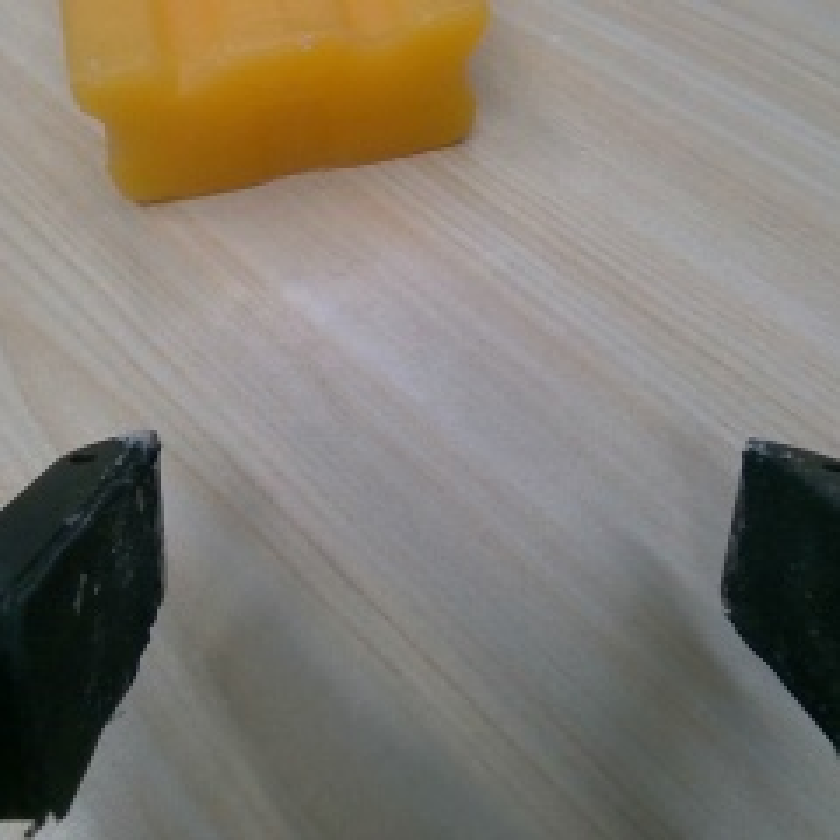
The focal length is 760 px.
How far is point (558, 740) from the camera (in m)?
0.105
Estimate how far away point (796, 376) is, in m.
0.129
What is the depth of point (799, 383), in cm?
12.8
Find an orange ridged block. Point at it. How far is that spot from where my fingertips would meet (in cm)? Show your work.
Where the fingertips would meet: pixel (430, 463), depth ≈ 11.2 cm
Orange ridged block: pixel (243, 92), depth ≈ 12.8 cm
Ahead = object depth - fingertip depth = 12.8 - 11.2 = 1.6 cm
Right of the fingertips ≈ -3.0 cm
Down from the fingertips ≈ -6.2 cm
Total distance = √(ahead² + right² + down²) = √(1.6² + (-3.0)² + (-6.2)²) = 7.1 cm
